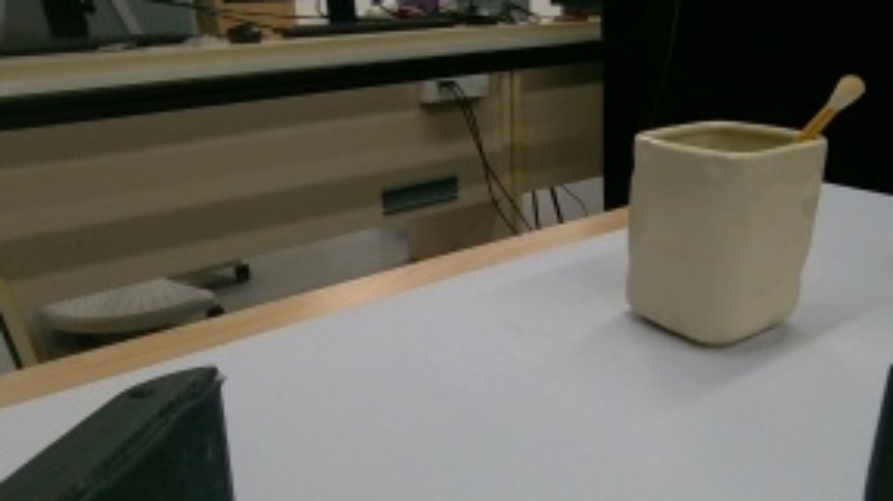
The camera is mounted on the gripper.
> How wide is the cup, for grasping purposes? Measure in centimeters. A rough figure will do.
10 centimeters
